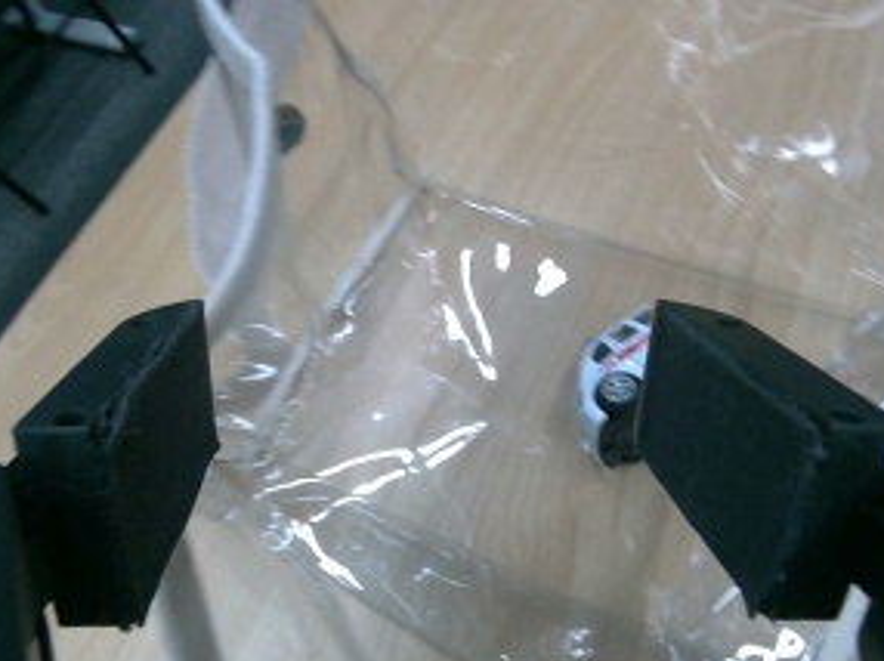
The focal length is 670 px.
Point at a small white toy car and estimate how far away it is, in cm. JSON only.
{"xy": [613, 356], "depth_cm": 25.4}
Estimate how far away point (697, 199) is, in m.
0.317
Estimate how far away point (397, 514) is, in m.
0.291
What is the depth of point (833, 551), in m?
0.077
